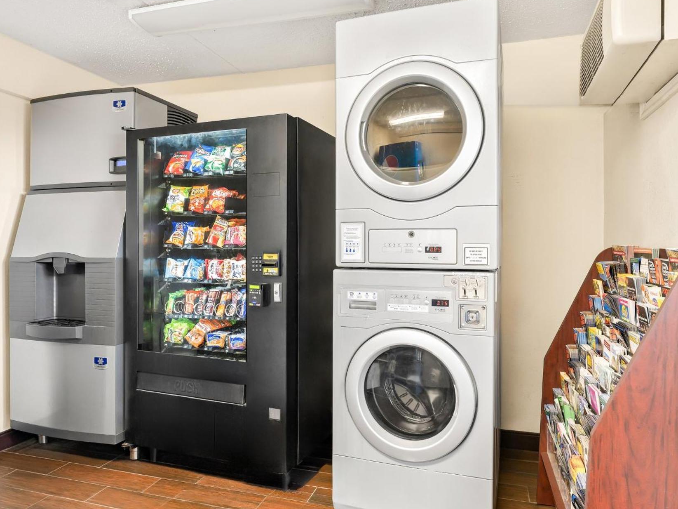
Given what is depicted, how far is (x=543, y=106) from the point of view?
9.05ft

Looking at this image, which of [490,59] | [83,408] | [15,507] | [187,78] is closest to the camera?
[490,59]

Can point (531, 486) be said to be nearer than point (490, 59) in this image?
No

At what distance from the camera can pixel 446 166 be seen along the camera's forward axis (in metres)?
1.97

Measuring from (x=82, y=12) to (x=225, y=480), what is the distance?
2573 mm

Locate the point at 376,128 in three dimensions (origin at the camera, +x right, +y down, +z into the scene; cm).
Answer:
(16, -55, 206)

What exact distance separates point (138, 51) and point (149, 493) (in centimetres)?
258

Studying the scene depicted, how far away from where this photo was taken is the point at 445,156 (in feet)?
6.49

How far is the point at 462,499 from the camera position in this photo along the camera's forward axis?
1.90 metres

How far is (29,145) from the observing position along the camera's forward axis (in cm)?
302

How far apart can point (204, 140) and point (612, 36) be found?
1968 mm

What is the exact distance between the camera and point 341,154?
2079 millimetres

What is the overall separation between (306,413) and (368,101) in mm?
1569

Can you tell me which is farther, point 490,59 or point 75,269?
point 75,269

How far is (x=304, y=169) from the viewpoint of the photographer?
242 centimetres

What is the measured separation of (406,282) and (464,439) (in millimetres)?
660

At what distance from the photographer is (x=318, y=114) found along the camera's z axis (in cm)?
322

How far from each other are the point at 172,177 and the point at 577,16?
7.79ft

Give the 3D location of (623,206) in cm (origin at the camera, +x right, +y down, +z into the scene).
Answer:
(139, -23, 230)

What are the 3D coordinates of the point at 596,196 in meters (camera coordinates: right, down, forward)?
(1.47, -0.33, 2.68)

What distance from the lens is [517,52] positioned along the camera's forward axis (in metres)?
2.81

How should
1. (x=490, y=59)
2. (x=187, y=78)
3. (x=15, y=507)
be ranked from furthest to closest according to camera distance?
1. (x=187, y=78)
2. (x=15, y=507)
3. (x=490, y=59)
